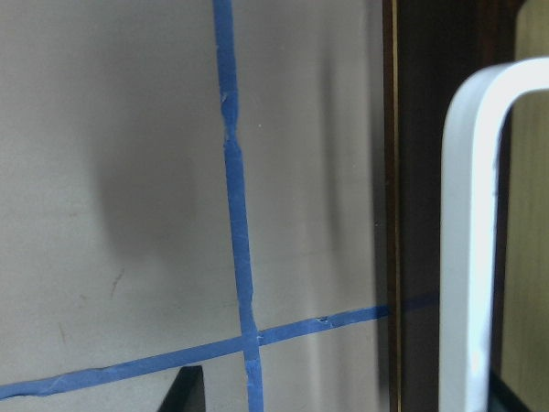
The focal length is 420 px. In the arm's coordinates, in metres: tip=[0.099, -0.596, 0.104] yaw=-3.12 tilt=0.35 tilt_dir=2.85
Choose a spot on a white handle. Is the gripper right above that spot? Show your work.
White handle: pixel (472, 255)
Going straight down, the gripper lands at: (257, 280)
Gap right in the picture ≈ 0.037 m
Gap up in the picture ≈ 0.050 m
Picture right, in the arm's axes = (cos(yaw), sin(yaw)) = (cos(-3.12), sin(-3.12)) = (-1.000, -0.022)
Picture up, in the arm's axes = (-sin(yaw), cos(yaw)) = (0.022, -1.000)
Move = gap right · picture right + gap up · picture up = 0.037 · (-1.000, -0.022) + 0.050 · (0.022, -1.000) = (-0.036, -0.051) m
Goal = tip + move = (0.099, -0.596) + (-0.036, -0.051) = (0.063, -0.647) m
Length of the move = √((-0.036)² + (-0.051)²) = 0.062 m
Lined up (within 0.02 m)? 0.062 ≥ 0.02, so no
